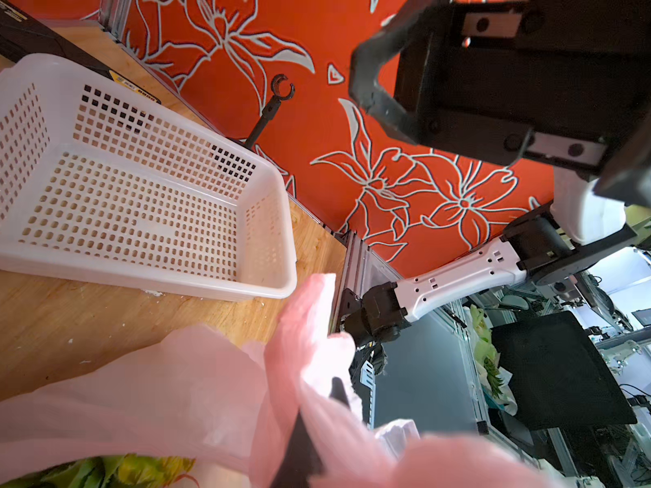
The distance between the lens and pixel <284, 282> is 16 in.
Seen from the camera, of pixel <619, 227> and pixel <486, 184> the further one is pixel <486, 184>.
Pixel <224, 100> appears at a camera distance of 26 in.
